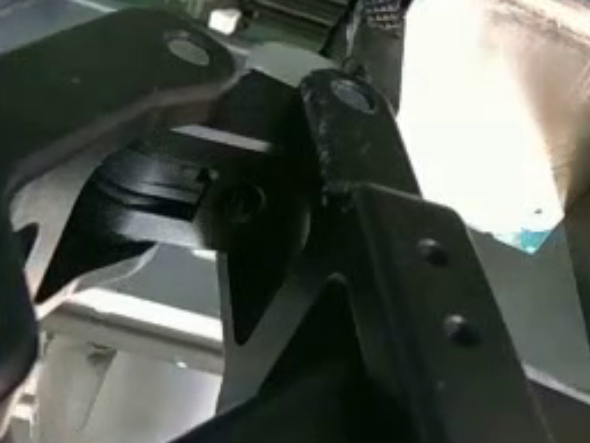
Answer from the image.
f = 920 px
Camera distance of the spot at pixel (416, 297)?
8.0 centimeters.

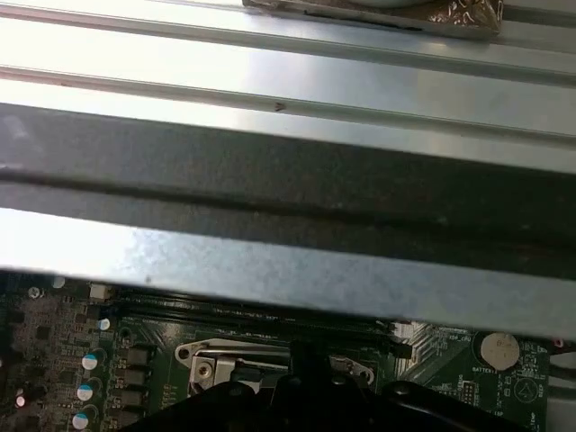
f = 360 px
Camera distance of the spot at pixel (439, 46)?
22.2 centimeters.

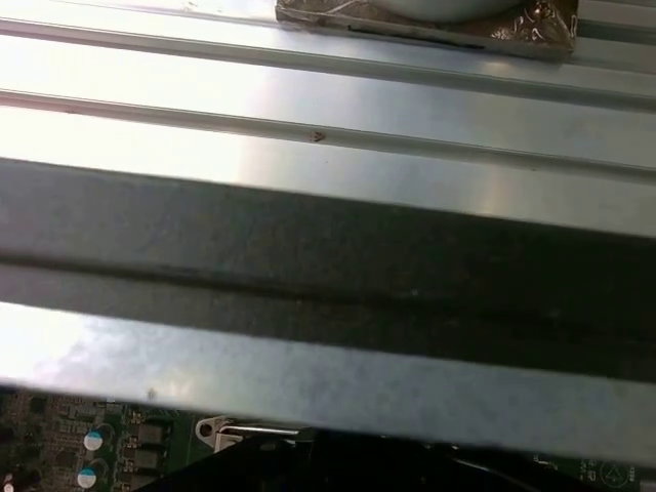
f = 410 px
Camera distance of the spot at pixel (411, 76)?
21.8 centimeters.

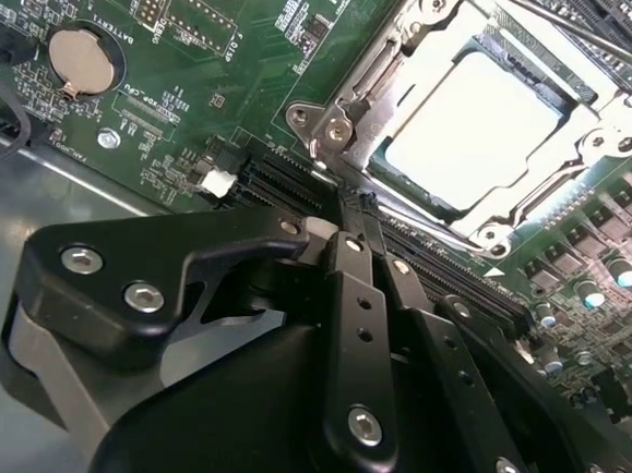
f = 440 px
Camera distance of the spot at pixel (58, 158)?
15.8 centimeters.

